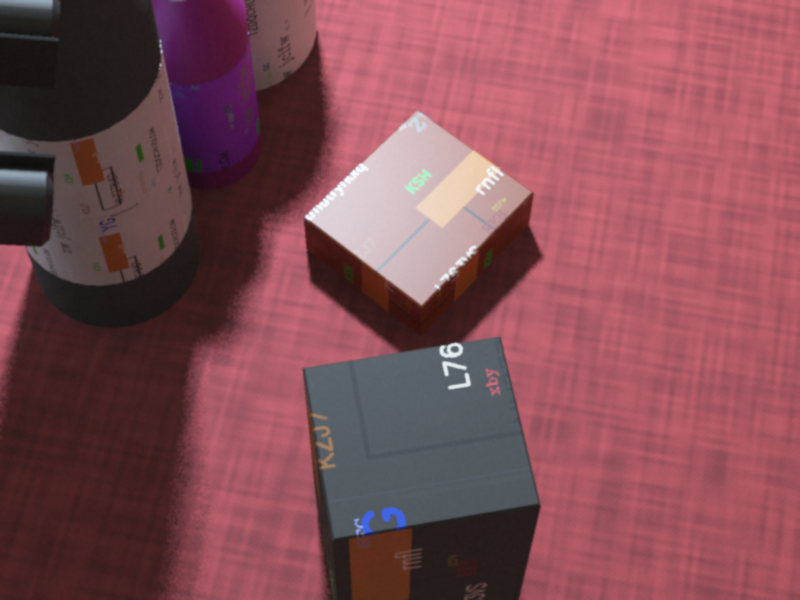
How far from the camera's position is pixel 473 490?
22.02 inches

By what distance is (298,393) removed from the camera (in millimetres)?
717

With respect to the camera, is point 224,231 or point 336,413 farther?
point 224,231

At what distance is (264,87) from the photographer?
30.96 inches

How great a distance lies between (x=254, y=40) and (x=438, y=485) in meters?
0.279

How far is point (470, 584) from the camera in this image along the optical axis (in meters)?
0.620

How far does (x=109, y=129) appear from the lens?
0.603 m

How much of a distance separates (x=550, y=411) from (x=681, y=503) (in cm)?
6.9

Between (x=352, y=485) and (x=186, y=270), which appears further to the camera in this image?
(x=186, y=270)

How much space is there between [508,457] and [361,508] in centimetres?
5.4

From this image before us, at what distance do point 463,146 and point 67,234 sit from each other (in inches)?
7.50

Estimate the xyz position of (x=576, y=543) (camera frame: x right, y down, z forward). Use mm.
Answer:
(75, 103, 685)

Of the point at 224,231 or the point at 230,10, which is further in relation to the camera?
the point at 224,231

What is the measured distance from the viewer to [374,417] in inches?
22.52

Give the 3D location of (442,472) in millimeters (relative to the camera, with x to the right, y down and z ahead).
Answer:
(15, 60, 562)

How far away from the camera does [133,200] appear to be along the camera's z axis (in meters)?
0.650

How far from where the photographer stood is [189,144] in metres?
0.733
